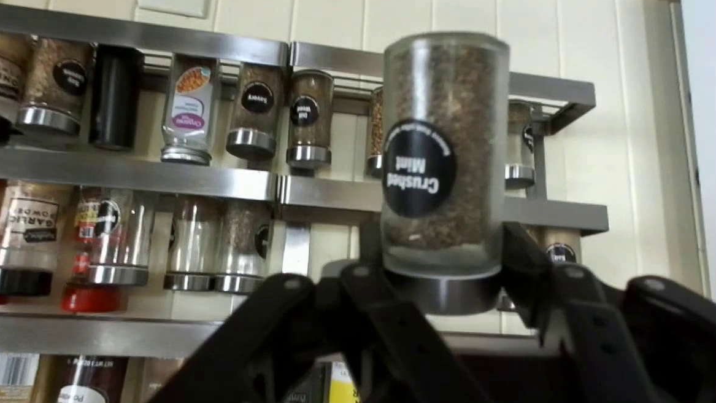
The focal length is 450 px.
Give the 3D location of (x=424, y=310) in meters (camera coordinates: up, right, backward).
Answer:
(-0.036, 0.022, -0.148)

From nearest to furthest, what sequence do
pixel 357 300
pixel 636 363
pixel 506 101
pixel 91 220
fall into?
pixel 636 363
pixel 357 300
pixel 506 101
pixel 91 220

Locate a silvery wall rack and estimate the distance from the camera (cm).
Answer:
(327,193), 38.4 cm

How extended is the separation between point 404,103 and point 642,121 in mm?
547

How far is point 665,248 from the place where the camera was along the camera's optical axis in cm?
53.3

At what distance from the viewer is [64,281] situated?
38.1cm

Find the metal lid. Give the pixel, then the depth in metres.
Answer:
[459, 295], 0.147 metres

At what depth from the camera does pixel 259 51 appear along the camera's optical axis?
0.40 meters

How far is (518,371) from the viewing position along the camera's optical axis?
92 mm

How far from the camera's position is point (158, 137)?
1.437 feet

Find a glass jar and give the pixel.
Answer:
(450,144)

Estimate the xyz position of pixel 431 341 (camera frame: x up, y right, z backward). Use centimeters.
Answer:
(-2.8, 1.5, -9.1)

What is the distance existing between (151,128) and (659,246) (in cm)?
57.8

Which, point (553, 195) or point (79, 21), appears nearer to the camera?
point (79, 21)

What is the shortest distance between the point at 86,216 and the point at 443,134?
13.27 inches

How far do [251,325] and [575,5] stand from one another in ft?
2.10

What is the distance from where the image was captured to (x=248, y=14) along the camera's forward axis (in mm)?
513

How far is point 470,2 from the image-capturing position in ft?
1.85

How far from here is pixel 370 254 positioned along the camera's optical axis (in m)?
0.14
